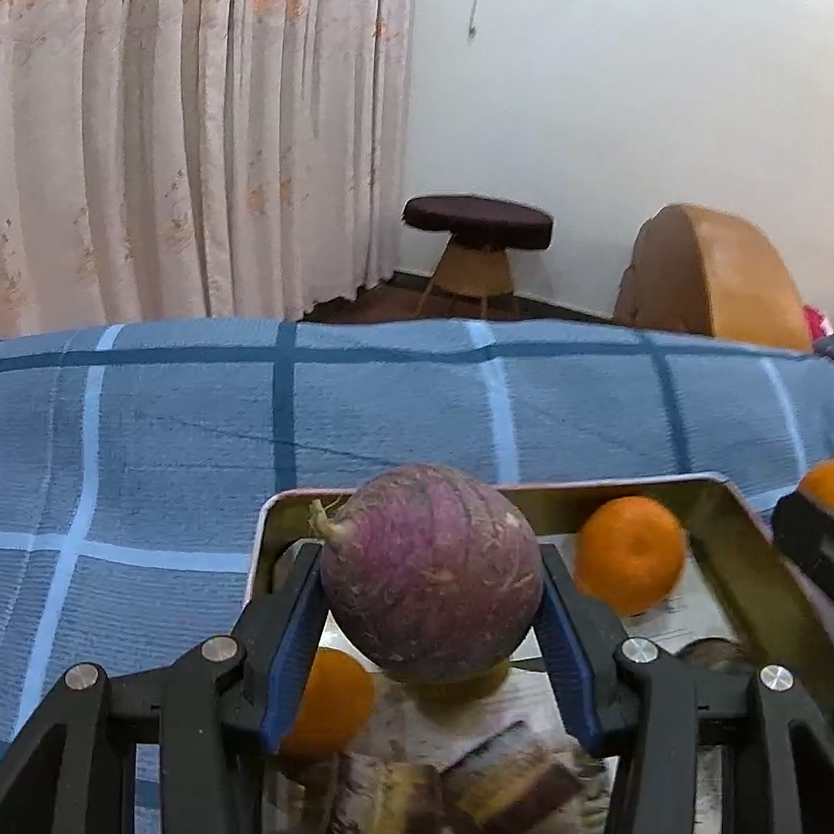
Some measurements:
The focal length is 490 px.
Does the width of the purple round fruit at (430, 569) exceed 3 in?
no
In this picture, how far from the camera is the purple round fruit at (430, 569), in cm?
8.4 cm
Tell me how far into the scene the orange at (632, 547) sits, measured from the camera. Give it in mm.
168 mm
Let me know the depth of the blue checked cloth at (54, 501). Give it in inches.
7.5 in
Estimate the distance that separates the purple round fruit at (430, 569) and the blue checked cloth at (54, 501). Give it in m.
0.216 m
